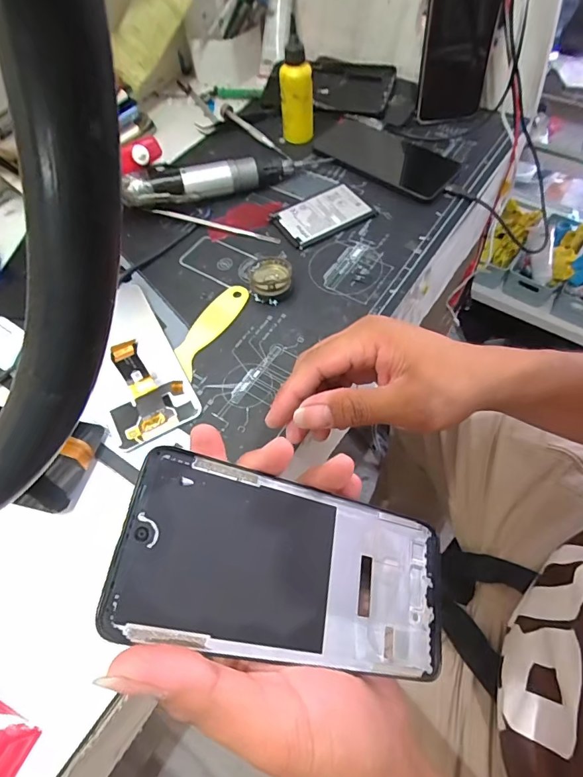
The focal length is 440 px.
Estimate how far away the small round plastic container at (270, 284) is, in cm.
40.6
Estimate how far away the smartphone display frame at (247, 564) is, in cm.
19.9
